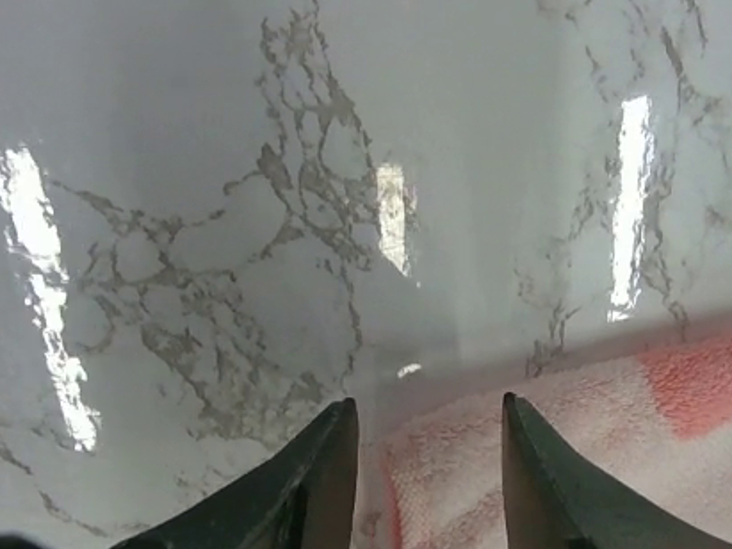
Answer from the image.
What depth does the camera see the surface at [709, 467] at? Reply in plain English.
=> 18.2 cm from the camera.
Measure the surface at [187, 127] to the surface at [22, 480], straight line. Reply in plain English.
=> They're about 7.9 cm apart.
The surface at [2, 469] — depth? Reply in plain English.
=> Its depth is about 14.4 cm.
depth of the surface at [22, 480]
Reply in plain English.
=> Maybe 14.6 cm.
